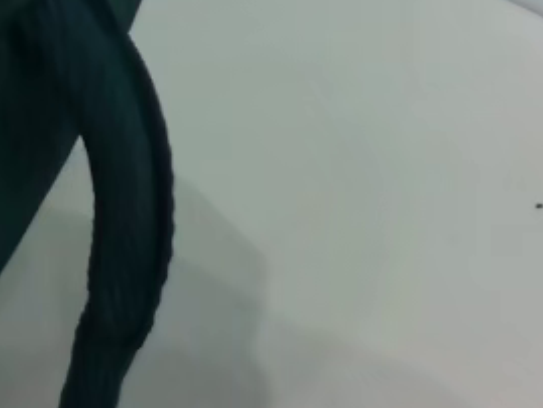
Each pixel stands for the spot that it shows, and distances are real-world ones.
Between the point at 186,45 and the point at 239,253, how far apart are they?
4.01 inches

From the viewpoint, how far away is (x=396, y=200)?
344mm

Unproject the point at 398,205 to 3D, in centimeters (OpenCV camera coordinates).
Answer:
(3.5, 0.0, 34.2)

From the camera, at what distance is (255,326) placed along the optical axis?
305 mm

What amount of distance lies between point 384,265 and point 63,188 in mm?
92

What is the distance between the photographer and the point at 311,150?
36.0cm

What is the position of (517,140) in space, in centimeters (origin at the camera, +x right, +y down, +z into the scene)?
(7.2, -1.9, 36.6)

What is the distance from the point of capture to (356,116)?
37.3cm

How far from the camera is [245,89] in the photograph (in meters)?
0.38

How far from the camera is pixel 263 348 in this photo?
0.30 meters

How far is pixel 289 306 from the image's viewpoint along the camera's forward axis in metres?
0.31

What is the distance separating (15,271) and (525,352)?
0.427 feet

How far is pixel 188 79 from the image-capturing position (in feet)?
1.26

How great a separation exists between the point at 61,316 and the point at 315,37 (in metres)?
0.15

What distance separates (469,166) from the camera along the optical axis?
0.36 meters

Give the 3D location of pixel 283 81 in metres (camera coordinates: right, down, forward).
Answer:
(0.004, -0.039, 0.386)

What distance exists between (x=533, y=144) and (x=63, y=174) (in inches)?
5.41
